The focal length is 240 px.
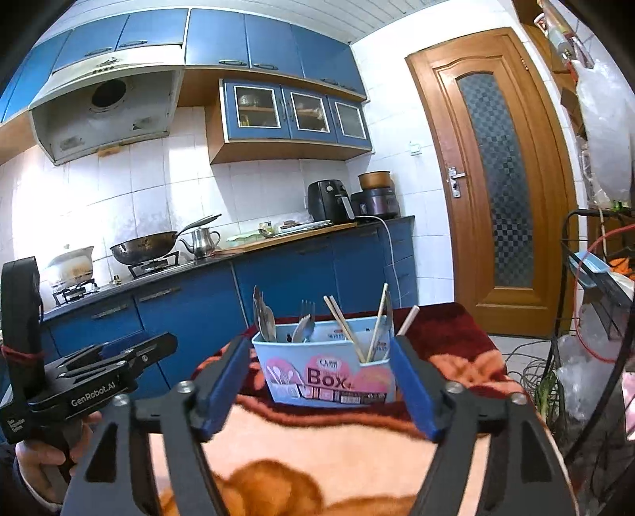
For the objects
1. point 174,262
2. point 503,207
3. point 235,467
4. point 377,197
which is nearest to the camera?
point 235,467

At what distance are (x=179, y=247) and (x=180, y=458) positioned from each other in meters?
1.30

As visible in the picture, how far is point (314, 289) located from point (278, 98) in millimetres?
1092

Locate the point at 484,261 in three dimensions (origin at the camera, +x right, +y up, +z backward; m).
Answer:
(0.971, 0.082, -1.186)

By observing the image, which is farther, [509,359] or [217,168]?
[217,168]

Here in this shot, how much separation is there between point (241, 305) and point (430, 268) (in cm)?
128.5

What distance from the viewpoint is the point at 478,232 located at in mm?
1170

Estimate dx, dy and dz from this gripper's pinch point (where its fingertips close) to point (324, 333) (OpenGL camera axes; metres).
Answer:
(0.007, -0.049, -0.223)

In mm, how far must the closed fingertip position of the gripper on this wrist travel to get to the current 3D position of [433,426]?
78

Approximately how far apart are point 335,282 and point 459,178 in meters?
0.94

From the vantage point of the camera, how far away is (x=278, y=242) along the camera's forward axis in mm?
912

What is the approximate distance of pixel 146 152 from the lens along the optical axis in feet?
3.16

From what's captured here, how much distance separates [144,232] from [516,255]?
202.9 centimetres

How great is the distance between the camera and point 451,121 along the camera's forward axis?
1052mm

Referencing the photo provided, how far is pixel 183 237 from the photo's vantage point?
113.2cm

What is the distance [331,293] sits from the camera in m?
1.15

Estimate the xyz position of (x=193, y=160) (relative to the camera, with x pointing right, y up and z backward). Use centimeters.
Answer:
(-71.4, 65.2, -114.6)

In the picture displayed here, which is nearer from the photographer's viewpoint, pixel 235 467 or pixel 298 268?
pixel 235 467

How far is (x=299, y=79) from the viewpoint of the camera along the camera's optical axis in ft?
3.57

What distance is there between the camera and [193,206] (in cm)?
117.9

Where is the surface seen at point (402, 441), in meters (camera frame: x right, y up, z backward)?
(0.096, -0.189, -0.219)

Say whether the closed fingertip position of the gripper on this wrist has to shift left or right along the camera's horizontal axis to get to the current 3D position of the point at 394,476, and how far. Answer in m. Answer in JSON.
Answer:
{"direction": "right", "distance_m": 0.075}

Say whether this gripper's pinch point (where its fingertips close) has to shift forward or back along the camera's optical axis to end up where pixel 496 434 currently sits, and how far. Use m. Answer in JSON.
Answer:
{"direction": "back", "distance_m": 0.072}

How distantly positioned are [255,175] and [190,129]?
0.52 metres

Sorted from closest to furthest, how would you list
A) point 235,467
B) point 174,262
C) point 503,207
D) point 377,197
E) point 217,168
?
point 235,467, point 174,262, point 503,207, point 217,168, point 377,197

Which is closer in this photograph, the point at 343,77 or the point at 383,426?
the point at 383,426

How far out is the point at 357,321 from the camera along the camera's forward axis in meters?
0.34
